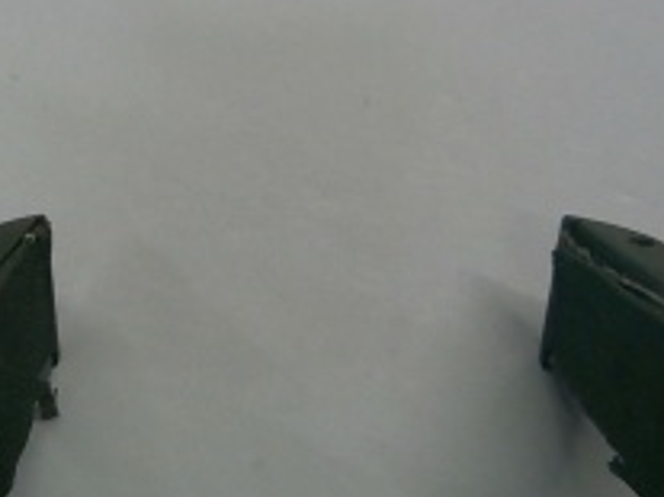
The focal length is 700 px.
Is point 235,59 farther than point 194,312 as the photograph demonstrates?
Yes

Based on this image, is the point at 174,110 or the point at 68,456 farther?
the point at 174,110

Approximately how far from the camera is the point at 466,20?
0.474 ft

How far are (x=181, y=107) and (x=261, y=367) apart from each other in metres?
0.052

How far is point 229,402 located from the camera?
10.6 centimetres

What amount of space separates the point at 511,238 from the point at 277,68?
54 mm

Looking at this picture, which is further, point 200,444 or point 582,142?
point 582,142

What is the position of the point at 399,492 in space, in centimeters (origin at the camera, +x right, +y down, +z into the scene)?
(0.9, 3.6, 10.5)

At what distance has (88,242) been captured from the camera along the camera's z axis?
114 millimetres

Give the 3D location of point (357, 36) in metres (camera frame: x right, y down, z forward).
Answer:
(0.005, -0.042, 0.140)

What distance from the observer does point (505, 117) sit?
0.135 m

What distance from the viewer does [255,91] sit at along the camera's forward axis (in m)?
0.131

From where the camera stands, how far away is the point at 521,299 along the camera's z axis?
12.1 centimetres

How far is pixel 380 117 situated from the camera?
132 millimetres

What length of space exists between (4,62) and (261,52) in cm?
5.0

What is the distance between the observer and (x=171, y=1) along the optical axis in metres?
0.140

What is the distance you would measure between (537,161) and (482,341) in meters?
0.037

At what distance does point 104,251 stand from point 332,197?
4.0 centimetres

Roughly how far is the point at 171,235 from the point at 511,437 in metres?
0.062

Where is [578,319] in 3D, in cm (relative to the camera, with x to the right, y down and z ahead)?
(3.0, 0.9, 9.0)

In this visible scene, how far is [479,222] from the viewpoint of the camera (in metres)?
0.125
